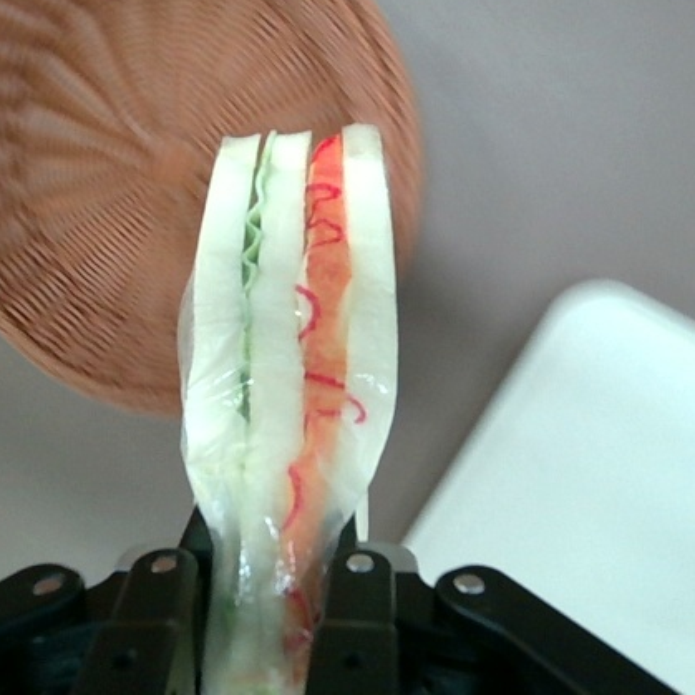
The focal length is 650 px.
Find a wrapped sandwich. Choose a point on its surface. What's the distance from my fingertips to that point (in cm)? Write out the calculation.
Where the fingertips would meet: pixel (281, 511), depth ≈ 16.3 cm
Wrapped sandwich: pixel (287, 382), depth ≈ 15.1 cm
Ahead = object depth − fingertip depth = 15.1 − 16.3 = -1.2 cm
Right of the fingertips ≈ 0.2 cm
Down from the fingertips ≈ -3.5 cm
Total distance = √(ahead² + right² + down²) = √((-1.2)² + 0.2² + (-3.5)²) = 3.7 cm
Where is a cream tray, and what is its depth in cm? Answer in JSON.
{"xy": [690, 496], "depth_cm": 40.9}
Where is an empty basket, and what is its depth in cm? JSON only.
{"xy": [77, 148], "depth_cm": 40.4}
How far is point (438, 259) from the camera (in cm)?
40.0
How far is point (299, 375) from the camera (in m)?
0.15
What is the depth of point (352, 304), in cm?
16.1
